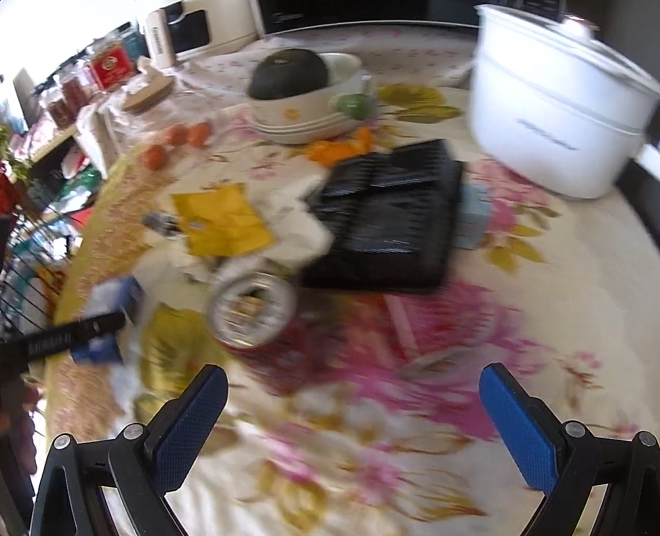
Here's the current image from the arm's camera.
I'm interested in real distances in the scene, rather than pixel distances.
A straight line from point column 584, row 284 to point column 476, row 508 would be 21 cm long.
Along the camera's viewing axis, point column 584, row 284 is 20 cm out.
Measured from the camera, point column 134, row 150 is 44 cm away.
